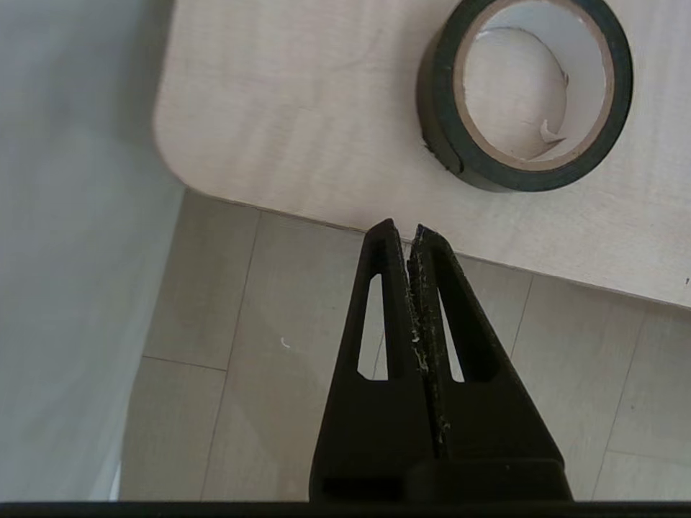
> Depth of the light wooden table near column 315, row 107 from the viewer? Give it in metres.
0.133 m.
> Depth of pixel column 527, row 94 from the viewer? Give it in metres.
0.137 m.
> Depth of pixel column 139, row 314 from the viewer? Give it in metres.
0.270 m.
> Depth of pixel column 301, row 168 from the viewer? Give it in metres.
0.134 m.
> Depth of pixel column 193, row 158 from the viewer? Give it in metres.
0.132 m.
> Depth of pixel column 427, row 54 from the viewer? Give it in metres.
0.125 m.
